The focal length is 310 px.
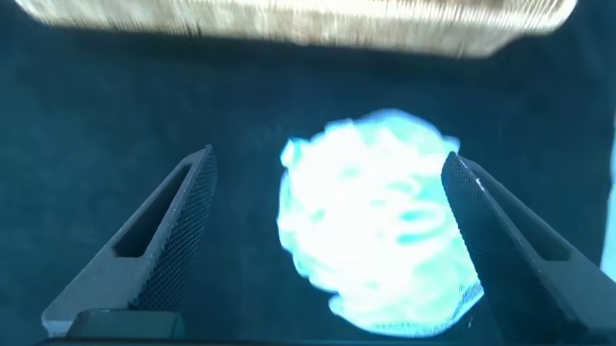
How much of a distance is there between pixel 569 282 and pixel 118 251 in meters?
0.11

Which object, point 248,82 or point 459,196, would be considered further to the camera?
point 248,82

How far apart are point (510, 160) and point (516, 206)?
0.750 ft

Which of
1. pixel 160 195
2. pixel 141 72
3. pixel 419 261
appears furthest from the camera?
pixel 419 261

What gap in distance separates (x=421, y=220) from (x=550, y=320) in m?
0.20

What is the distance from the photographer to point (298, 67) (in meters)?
0.26

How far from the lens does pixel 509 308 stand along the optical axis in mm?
86

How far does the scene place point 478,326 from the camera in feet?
0.97

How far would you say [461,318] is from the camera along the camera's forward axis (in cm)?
29.3

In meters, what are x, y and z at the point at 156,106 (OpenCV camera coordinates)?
(-0.118, -0.055, 0.245)

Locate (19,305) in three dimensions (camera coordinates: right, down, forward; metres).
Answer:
(-0.227, 0.102, 0.245)

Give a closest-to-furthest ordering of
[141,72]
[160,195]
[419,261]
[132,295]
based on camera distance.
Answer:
[132,295], [160,195], [141,72], [419,261]

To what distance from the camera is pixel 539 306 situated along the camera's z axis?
0.243 ft

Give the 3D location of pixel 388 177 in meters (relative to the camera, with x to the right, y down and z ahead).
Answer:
(0.070, 0.001, 0.265)

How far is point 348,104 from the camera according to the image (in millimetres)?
263

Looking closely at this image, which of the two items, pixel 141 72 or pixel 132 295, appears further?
pixel 141 72

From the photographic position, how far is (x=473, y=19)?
0.21 metres

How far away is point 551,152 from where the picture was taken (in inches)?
11.43

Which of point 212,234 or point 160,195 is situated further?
point 212,234

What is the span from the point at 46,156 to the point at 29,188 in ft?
0.10

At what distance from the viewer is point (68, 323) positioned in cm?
6.5

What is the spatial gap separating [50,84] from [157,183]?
0.11 metres

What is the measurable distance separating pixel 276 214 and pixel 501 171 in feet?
0.69
